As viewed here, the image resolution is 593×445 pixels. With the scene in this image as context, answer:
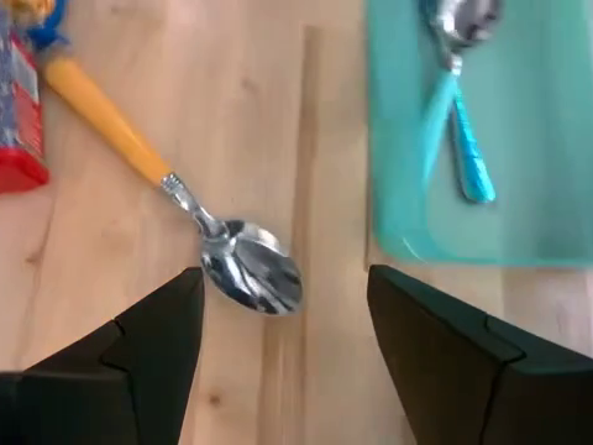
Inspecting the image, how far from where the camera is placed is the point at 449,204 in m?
0.26

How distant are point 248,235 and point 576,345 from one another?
20.9cm

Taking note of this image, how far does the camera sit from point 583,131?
0.29 meters

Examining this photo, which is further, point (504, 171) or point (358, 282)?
point (504, 171)

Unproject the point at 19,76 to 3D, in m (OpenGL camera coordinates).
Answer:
(-0.133, 0.070, -0.180)

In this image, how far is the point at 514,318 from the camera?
25.3 centimetres

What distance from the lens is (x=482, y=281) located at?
253 millimetres

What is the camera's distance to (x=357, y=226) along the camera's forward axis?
0.24 metres

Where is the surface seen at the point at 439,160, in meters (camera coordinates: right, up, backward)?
(0.089, 0.039, -0.263)

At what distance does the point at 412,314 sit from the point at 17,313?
0.651 feet

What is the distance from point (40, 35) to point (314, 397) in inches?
9.64

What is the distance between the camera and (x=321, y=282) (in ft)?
0.76

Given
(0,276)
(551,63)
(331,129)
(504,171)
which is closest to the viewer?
(0,276)

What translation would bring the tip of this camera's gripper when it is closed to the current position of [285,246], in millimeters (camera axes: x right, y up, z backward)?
(-6, 4, -120)

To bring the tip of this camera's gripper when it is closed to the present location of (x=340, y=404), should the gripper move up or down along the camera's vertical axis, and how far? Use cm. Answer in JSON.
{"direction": "down", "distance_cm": 8.0}

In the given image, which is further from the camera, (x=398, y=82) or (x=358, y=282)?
(x=398, y=82)

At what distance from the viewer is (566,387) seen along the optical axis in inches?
2.04

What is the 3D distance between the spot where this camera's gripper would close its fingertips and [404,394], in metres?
0.04

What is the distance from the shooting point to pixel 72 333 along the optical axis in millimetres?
196

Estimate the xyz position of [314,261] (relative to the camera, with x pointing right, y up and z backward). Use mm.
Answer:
(10, -22, -232)

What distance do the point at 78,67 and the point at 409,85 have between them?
0.20 m

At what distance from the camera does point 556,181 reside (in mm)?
279

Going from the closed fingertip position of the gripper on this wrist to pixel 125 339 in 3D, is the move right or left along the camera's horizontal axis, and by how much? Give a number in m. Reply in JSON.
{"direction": "left", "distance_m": 0.028}

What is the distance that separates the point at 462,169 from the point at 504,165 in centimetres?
3.3

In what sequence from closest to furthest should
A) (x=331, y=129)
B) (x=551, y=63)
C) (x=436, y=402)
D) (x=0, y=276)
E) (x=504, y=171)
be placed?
(x=436, y=402) < (x=0, y=276) < (x=331, y=129) < (x=504, y=171) < (x=551, y=63)

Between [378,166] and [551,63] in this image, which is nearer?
[378,166]

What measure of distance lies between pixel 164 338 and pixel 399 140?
0.22 metres
